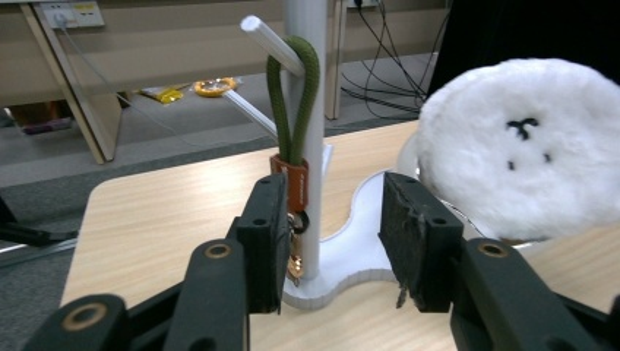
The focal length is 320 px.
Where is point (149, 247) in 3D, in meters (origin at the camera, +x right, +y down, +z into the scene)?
(-0.151, 0.068, 0.298)

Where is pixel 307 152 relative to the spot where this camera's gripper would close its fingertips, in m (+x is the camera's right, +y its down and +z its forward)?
(-0.011, -0.021, 0.070)

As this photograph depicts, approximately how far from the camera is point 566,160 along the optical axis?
0.224 metres

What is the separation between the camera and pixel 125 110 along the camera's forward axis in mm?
1864

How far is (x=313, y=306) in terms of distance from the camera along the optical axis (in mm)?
251

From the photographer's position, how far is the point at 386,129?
48.9 centimetres

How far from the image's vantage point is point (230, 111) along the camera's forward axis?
1.877 metres

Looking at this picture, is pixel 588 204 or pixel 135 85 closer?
pixel 588 204

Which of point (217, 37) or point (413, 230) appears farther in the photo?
point (217, 37)

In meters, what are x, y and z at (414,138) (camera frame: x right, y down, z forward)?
(0.087, -0.031, 0.266)

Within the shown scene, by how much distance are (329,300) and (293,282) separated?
0.033 m

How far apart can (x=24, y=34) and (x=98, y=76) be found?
0.242m

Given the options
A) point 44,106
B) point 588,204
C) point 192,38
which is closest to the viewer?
point 588,204

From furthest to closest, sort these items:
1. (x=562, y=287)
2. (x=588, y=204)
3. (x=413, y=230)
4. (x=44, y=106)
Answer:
(x=44, y=106) > (x=562, y=287) > (x=588, y=204) > (x=413, y=230)

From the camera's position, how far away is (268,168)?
0.404 metres

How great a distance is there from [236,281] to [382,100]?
205.8 centimetres

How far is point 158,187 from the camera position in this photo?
36.8cm

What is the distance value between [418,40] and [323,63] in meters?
1.900

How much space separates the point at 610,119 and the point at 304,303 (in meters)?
0.255

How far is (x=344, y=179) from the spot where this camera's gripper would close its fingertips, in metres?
0.276

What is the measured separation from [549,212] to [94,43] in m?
1.483

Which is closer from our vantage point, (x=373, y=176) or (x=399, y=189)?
(x=399, y=189)

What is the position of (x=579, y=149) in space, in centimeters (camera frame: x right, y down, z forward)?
(19.0, -1.8, 22.2)

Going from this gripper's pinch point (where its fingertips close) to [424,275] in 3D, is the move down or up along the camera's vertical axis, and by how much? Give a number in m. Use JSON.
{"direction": "down", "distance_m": 0.017}

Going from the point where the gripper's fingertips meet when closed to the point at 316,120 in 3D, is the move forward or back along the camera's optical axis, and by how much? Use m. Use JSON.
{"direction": "forward", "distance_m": 0.059}

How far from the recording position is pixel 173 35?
1.288 meters

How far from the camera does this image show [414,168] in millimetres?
244
